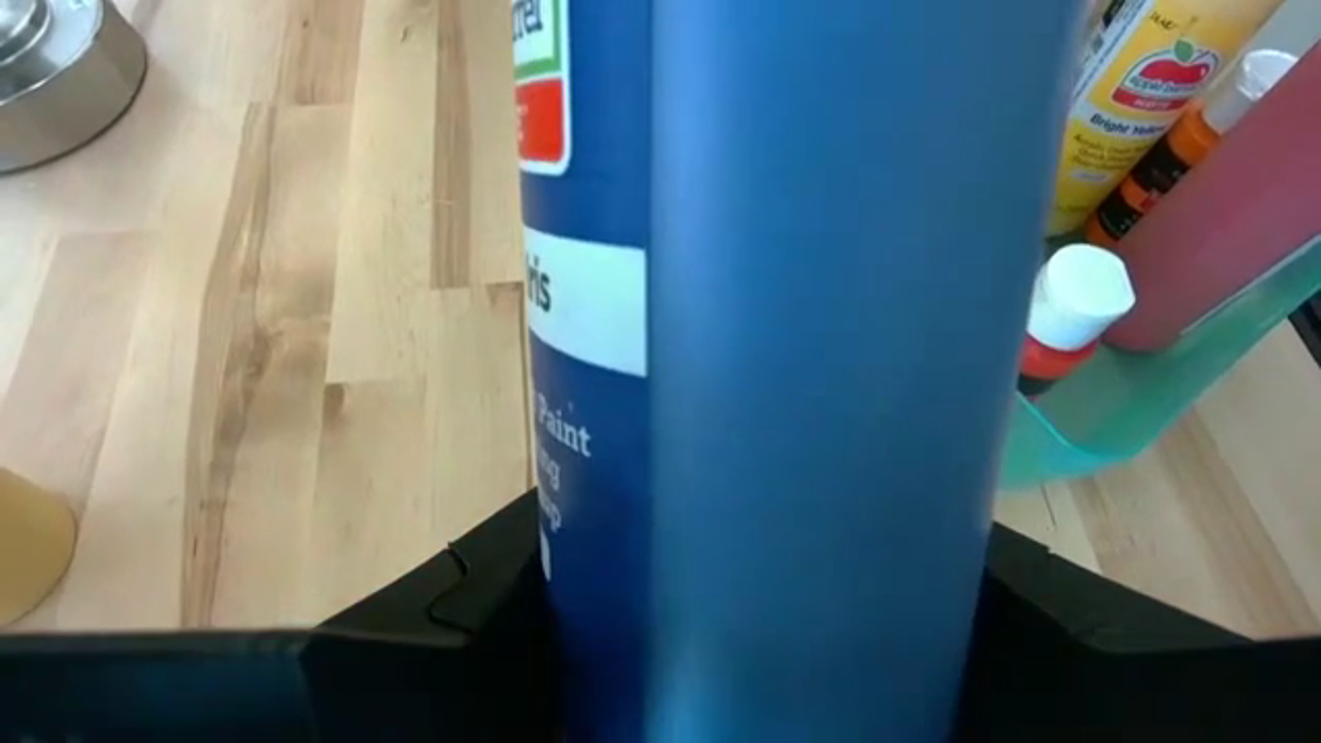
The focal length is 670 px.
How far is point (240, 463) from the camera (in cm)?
27.2
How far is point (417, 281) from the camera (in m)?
0.313
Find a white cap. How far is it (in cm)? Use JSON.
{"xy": [1084, 298], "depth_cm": 20.0}
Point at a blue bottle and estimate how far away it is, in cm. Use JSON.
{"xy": [787, 153], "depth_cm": 4.5}
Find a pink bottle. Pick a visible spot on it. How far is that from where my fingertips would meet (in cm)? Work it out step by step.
Where the fingertips would meet: pixel (728, 494), depth ≈ 11.0 cm
Pink bottle: pixel (1235, 219), depth ≈ 24.2 cm
Ahead = object depth - fingertip depth = 24.2 - 11.0 = 13.2 cm
Right of the fingertips ≈ 19.8 cm
Down from the fingertips ≈ -7.7 cm
Distance = sqrt(ahead^2 + right^2 + down^2) = sqrt(13.2^2 + 19.8^2 + (-7.7)^2) = 25.0 cm
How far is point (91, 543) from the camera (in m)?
0.256
